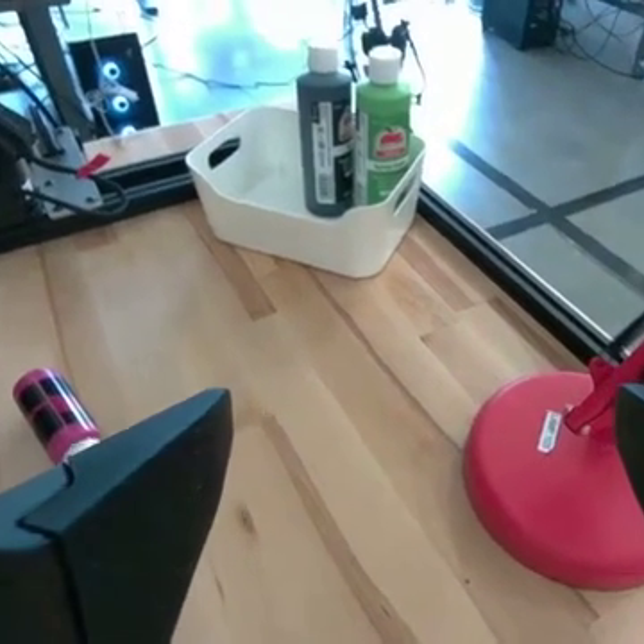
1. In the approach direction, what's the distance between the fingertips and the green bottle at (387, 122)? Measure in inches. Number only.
16.8
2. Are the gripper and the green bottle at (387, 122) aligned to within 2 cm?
no
